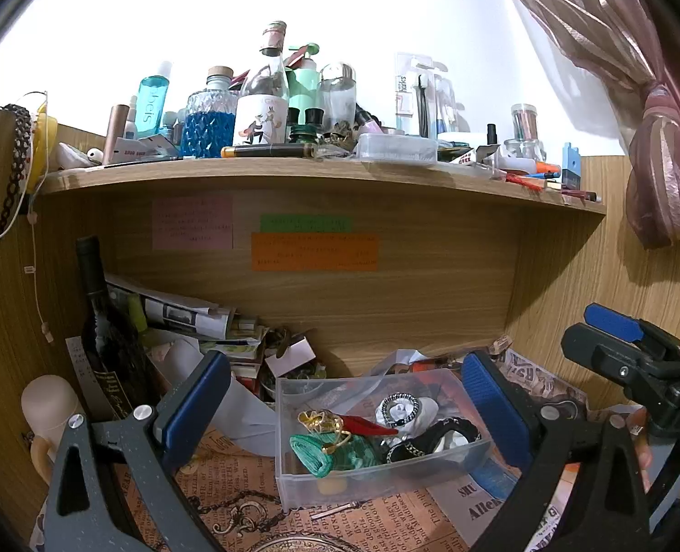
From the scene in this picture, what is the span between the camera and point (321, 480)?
20.5 centimetres

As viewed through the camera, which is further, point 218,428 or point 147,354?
point 218,428

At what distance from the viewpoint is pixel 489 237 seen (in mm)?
496

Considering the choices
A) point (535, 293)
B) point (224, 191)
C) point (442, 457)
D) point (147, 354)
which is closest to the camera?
point (442, 457)

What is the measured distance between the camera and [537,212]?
17.56 inches

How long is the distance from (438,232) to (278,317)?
31.8 centimetres

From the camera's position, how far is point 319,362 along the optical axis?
45.8cm

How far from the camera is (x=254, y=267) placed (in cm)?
43.9

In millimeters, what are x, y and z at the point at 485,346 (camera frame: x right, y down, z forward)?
(328, 161, 557)

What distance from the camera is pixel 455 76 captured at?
42.1cm

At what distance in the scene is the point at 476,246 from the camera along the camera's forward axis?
49.6 centimetres

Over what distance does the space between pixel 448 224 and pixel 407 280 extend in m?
0.13

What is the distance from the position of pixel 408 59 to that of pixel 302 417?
1.739 feet

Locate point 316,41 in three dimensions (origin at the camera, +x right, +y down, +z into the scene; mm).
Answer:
(-46, -426, 375)

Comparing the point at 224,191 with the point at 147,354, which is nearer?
the point at 147,354

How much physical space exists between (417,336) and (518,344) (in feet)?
0.78

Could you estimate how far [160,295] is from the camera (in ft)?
1.01

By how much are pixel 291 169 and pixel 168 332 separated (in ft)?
0.84

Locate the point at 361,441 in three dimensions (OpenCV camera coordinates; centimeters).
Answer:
(2.2, 17.7, 26.1)

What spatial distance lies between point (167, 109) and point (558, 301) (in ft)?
2.56

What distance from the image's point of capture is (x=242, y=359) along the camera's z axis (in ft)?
1.16

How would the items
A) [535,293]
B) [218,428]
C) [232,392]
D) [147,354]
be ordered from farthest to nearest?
[535,293] → [232,392] → [218,428] → [147,354]
